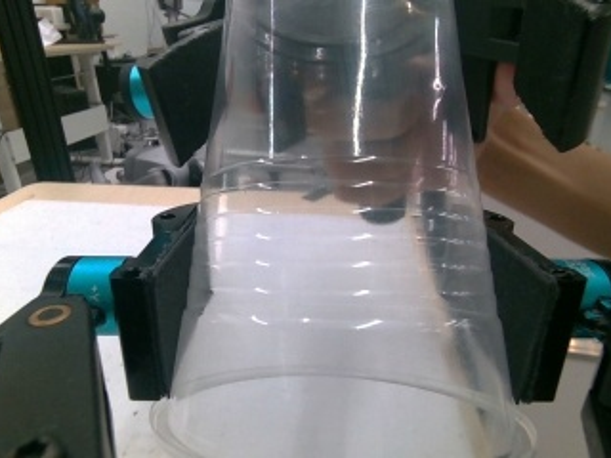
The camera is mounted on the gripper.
Estimate the distance between the camera and pixel (54, 342).
Answer: 2.4 inches
What's the distance from my viewpoint to pixel (27, 84)?
Answer: 44.0 inches
farther from camera: pixel (132, 130) than pixel (520, 291)? Yes or no?
Answer: yes
